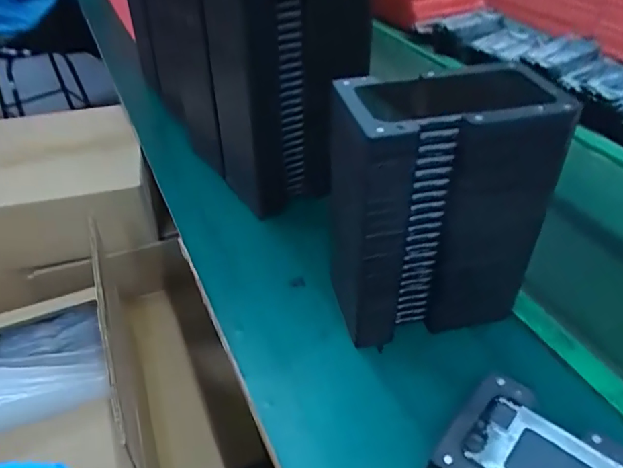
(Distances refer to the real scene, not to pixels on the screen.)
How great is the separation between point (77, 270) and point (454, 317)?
0.688m

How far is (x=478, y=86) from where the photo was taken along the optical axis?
0.486m

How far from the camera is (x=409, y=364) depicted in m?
0.512

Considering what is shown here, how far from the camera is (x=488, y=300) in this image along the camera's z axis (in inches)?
21.28

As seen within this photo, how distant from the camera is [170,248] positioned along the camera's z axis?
0.935m

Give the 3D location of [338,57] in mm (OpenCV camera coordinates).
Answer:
(36, -236, 667)

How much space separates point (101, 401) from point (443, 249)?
0.481 meters

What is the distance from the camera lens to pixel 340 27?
615mm

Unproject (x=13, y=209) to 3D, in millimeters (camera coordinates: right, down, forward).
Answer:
(-478, -39, 798)

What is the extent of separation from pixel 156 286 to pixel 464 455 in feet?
2.557

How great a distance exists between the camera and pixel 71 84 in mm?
2166

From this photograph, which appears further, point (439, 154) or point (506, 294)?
point (506, 294)

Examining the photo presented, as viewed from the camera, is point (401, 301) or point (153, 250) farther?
point (153, 250)

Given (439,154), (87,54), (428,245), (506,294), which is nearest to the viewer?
(439,154)

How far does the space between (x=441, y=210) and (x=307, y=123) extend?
0.306 metres

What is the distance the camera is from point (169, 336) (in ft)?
3.307

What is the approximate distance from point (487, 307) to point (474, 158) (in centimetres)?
19.9

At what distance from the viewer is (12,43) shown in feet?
6.267

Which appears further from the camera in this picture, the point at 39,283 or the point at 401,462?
the point at 39,283

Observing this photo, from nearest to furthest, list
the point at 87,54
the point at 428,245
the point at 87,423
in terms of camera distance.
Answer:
the point at 428,245 < the point at 87,423 < the point at 87,54

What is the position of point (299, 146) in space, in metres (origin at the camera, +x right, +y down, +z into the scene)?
(-0.017, -0.127, 0.728)

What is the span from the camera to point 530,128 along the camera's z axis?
0.410m

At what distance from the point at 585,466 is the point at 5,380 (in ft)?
2.185
